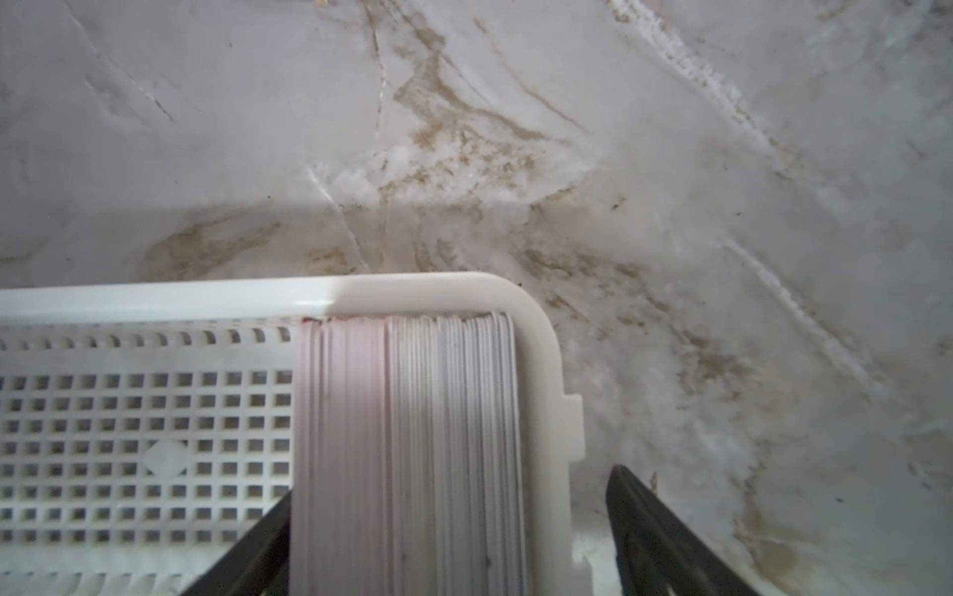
tool tip to the white slotted basket at <147, 396>:
13cm.
